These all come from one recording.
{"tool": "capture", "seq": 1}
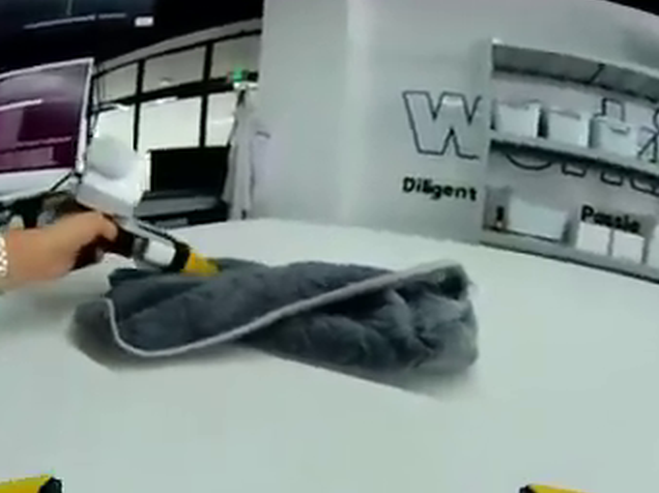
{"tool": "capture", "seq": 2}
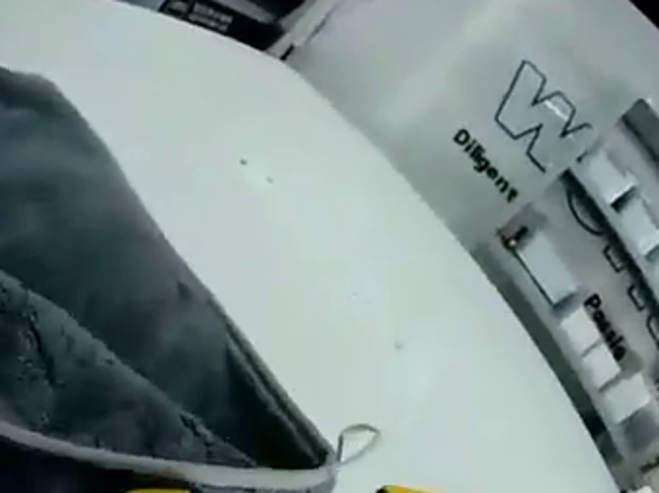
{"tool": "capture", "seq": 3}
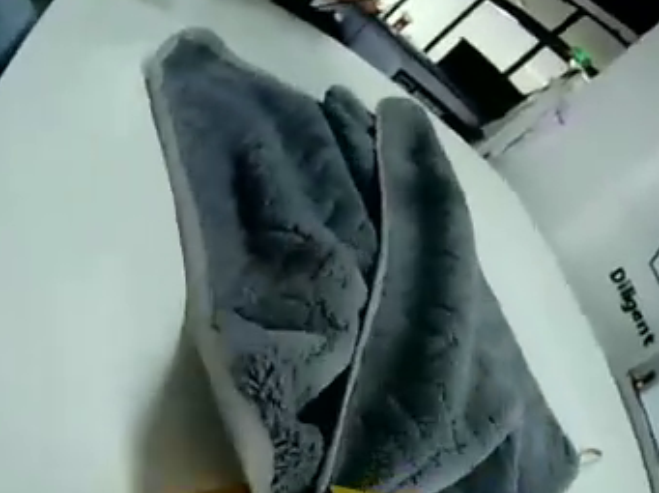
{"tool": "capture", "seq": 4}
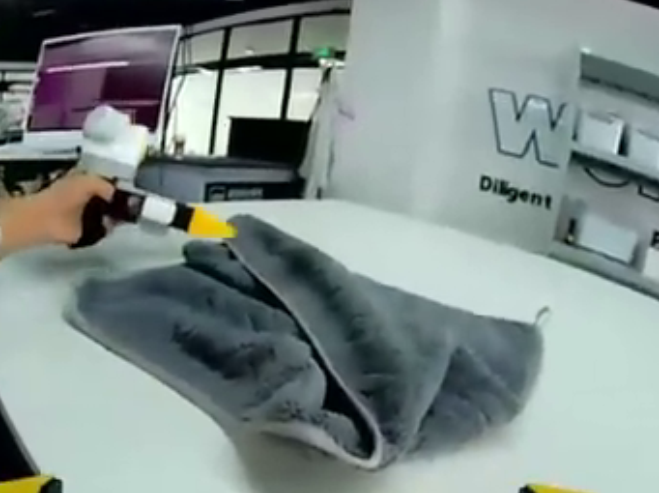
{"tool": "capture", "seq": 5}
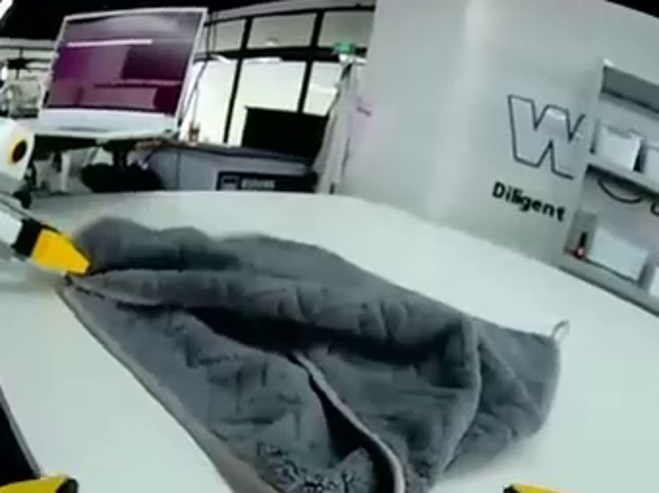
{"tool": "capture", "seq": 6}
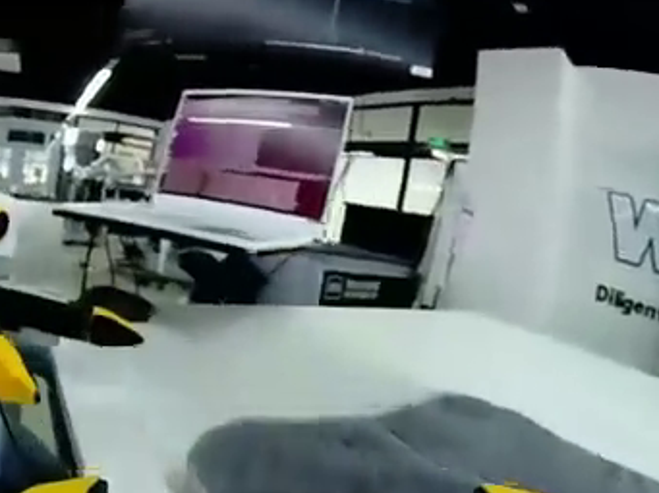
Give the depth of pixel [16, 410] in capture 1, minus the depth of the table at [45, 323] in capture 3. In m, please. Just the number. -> 0.08
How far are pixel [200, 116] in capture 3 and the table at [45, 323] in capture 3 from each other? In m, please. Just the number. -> 0.15
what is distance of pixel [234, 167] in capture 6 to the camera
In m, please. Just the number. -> 0.71
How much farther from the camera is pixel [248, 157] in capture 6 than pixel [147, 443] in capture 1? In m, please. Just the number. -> 0.53
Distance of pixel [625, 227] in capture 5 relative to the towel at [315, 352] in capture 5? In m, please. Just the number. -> 2.78
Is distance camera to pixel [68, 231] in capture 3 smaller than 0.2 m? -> yes
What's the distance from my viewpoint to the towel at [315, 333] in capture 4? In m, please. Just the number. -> 0.27
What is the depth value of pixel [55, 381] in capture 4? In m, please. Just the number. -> 0.20
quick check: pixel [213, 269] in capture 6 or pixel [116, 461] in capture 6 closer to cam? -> pixel [116, 461] in capture 6
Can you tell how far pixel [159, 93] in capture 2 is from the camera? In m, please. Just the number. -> 0.38
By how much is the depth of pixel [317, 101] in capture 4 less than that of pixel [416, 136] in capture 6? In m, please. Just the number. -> 1.28
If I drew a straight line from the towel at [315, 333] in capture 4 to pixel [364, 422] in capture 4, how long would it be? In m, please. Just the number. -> 0.10
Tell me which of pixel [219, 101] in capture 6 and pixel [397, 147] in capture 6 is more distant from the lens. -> pixel [397, 147] in capture 6
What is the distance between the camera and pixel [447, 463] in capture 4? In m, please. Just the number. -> 0.20
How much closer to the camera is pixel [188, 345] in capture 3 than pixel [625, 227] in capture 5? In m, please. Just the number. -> 2.06
